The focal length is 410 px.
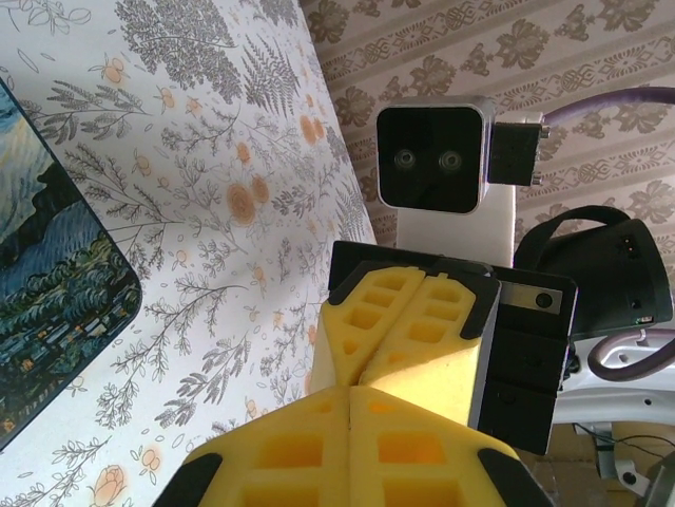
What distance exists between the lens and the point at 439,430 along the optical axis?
70 millimetres

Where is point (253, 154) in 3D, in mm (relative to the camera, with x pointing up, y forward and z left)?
(100, 414, 88)

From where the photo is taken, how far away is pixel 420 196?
6.56 inches

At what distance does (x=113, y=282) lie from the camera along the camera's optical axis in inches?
6.27

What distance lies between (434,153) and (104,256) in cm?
13.3

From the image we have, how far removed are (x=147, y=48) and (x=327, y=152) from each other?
317 millimetres

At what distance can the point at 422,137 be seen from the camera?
15.6 centimetres

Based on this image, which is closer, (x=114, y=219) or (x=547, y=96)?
(x=114, y=219)

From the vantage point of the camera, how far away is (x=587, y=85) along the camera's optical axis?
59.3 centimetres

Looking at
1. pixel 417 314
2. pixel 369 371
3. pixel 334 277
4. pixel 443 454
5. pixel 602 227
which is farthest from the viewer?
pixel 602 227

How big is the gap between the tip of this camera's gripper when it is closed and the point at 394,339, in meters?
0.03

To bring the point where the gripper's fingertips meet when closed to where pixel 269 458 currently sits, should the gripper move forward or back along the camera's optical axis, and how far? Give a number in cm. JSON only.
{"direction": "back", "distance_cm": 2.3}

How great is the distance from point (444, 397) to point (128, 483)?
205 millimetres

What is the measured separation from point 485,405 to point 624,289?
0.330 ft

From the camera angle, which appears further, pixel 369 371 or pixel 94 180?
pixel 94 180

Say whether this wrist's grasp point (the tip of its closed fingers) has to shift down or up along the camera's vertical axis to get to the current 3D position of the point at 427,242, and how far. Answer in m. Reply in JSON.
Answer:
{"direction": "up", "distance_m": 0.039}

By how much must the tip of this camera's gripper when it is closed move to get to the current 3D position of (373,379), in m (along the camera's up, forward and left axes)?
(0.004, 0.007, -0.006)

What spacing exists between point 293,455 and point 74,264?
119 mm

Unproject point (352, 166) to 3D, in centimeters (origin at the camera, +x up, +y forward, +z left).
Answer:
(15.7, 73.7, -2.1)

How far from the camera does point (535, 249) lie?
0.22 m

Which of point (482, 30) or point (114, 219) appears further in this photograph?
point (482, 30)

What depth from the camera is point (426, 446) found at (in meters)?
0.07

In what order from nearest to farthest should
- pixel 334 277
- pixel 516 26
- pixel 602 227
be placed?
1. pixel 334 277
2. pixel 602 227
3. pixel 516 26

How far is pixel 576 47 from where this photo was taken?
1.908 ft

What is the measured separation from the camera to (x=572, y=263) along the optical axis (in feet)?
0.70

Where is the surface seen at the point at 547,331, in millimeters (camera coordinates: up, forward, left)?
(-30, 160, -81)

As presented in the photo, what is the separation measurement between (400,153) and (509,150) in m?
0.04
